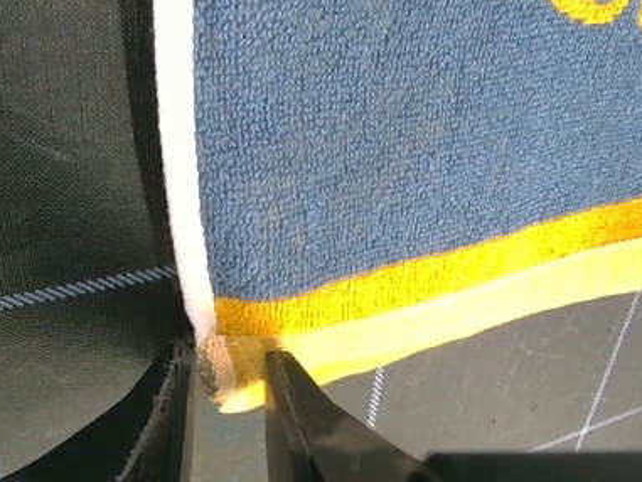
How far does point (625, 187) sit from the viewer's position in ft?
0.62

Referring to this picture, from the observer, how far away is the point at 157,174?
0.13m

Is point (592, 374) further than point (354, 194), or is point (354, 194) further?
point (592, 374)

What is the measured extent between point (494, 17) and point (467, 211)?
44 mm

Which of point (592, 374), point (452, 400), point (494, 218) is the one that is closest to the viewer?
point (494, 218)

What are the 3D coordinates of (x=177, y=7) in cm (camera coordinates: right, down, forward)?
(-2.3, -3.8, 10.8)

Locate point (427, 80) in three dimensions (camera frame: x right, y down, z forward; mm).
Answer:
(21, -33, 142)

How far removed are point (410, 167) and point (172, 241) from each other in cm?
5.4

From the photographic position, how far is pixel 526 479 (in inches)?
1.36

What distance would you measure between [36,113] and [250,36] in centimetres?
4.0

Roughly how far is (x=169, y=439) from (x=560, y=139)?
121mm

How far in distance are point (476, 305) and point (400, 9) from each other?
79 mm

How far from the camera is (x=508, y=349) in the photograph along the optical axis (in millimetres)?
216

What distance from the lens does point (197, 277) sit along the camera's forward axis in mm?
132

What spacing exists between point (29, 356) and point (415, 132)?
0.09m

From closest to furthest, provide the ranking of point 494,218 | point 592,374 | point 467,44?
1. point 467,44
2. point 494,218
3. point 592,374

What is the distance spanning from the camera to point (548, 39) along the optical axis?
0.502 ft

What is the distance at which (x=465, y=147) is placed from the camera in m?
0.15

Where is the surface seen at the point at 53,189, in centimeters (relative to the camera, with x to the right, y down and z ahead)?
(-4.9, -0.9, 11.7)

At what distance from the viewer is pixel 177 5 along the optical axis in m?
0.11

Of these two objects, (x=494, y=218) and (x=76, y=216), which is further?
(x=494, y=218)

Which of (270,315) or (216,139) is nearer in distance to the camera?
(216,139)

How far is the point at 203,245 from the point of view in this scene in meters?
0.13
